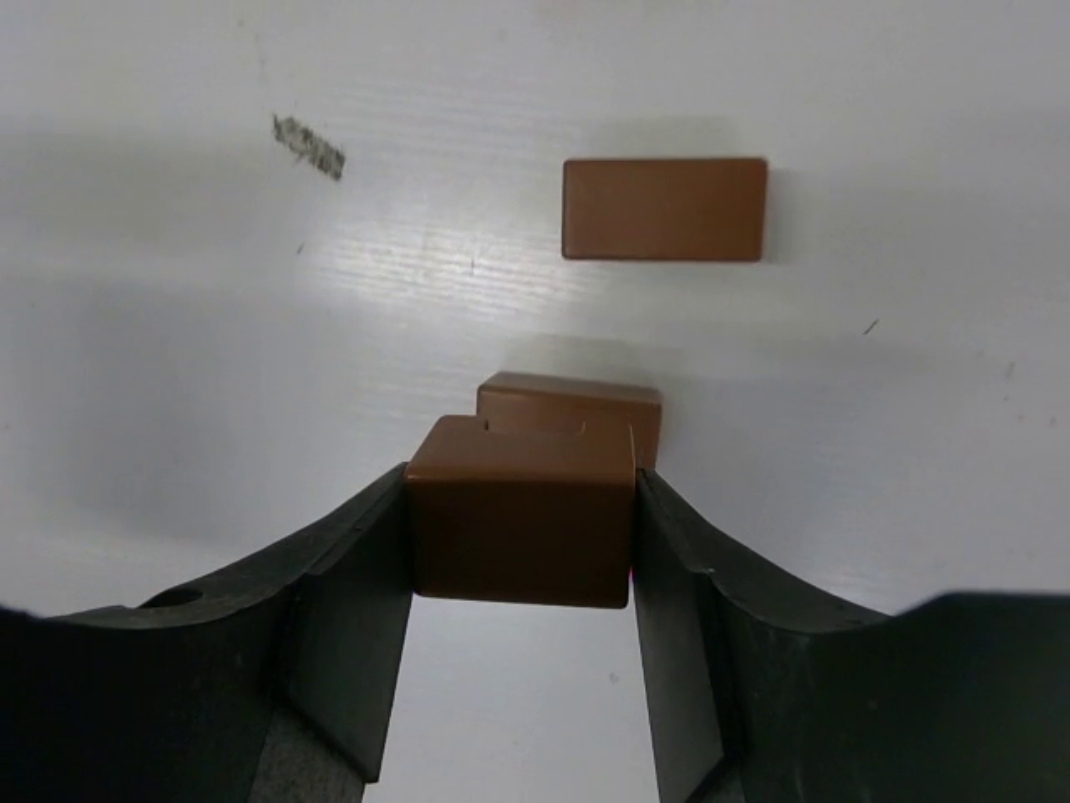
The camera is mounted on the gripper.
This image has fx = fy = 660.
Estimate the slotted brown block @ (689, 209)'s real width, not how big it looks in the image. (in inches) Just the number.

1.1

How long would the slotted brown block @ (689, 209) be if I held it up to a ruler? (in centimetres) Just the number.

5.8

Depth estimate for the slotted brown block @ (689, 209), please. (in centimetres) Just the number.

19.1

